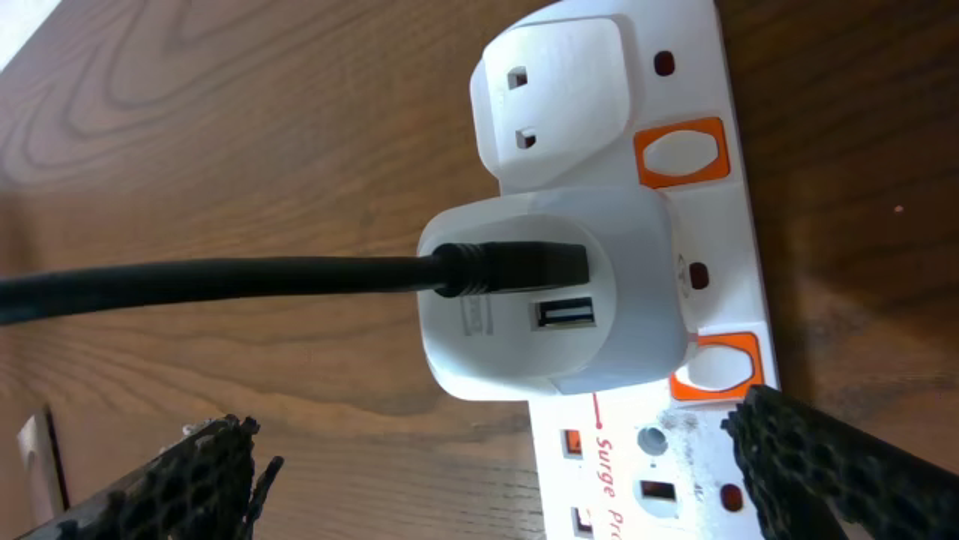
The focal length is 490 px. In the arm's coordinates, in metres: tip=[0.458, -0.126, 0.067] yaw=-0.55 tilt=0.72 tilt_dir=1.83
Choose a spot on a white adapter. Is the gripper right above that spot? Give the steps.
White adapter: pixel (540, 321)
Where the gripper would land: (576, 394)
Error right in the image ~ 0.004 m
Error up in the image ~ 0.024 m
Image right, in the arm's axes = (cos(yaw), sin(yaw)) = (cos(-0.55), sin(-0.55)) = (0.853, -0.523)
Image up, in the arm's axes = (-sin(yaw), cos(yaw)) = (0.523, 0.853)
Move = error right * image right + error up * image up = 0.004 * (0.853, -0.523) + 0.024 * (0.523, 0.853) = (0.016, 0.018) m
Goal = tip + move = (0.458, -0.126) + (0.016, 0.018) = (0.474, -0.108) m
Length of the move = sqrt(0.016**2 + 0.018**2) = 0.024 m
Lined up (within 0.02 m)? 0.024 >= 0.02, so no
